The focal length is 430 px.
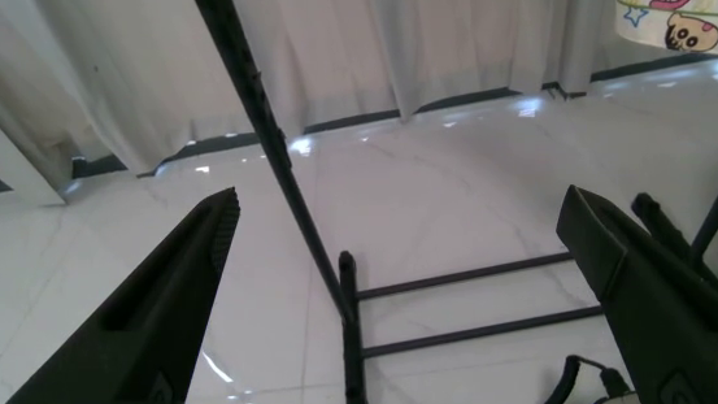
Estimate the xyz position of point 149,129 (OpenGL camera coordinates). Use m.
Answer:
(-0.719, 0.250, -1.458)

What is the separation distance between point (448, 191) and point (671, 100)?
2.479 feet

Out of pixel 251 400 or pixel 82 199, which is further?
pixel 82 199

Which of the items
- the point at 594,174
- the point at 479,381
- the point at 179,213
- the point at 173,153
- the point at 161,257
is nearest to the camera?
the point at 161,257

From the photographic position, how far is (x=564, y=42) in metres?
1.273

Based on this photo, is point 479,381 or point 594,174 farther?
point 594,174

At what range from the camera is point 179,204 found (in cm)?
136.0

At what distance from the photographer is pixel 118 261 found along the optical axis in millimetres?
1225

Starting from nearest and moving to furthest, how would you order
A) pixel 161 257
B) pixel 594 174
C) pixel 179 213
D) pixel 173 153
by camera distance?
pixel 161 257, pixel 594 174, pixel 179 213, pixel 173 153

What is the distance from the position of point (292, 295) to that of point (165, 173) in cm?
78.4

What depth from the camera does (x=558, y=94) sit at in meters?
1.370

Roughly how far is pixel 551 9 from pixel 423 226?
2.444 feet

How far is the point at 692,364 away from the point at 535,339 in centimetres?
77.4

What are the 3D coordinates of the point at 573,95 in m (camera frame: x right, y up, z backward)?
(0.696, 0.345, -1.354)

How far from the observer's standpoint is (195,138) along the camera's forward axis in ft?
5.086

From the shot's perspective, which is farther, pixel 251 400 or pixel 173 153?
pixel 173 153

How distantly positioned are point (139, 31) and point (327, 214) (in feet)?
2.585

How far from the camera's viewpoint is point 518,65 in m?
1.338

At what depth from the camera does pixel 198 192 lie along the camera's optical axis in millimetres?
1376

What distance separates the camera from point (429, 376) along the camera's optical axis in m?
0.803

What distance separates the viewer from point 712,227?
75.3cm

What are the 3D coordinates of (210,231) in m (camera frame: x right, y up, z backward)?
(-0.062, -0.013, -0.176)

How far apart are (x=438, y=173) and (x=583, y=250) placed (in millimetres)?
1053
